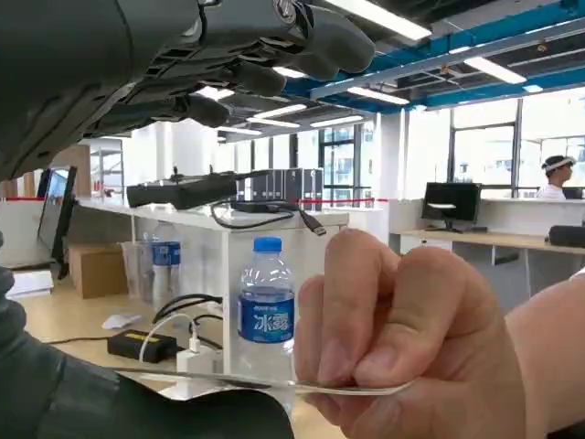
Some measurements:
Question: Find out if pixel column 341, row 219 is farther than 35 centimetres from the camera
Answer: yes

Question: Which one's nearer, pixel column 230, row 228 or pixel column 34, row 309?
Answer: pixel column 230, row 228

Question: Depth to pixel column 155, row 361, please. (Unit: centimetres)
Answer: 61.8 centimetres

Question: What's the camera's distance to pixel column 149, row 350? (Unit: centimetres)
Answer: 62.6 centimetres

Question: Report the point-to-point distance between pixel column 267, row 305 and pixel column 256, row 347. (Unit: centimetres)
Answer: 4.8 centimetres

Question: What distance separates pixel column 267, row 305 from the camera? (Unit: centimetres)
Answer: 41.0 centimetres

Question: camera to pixel column 256, row 347 distance pls
(Unit: centimetres)
Answer: 41.6 centimetres

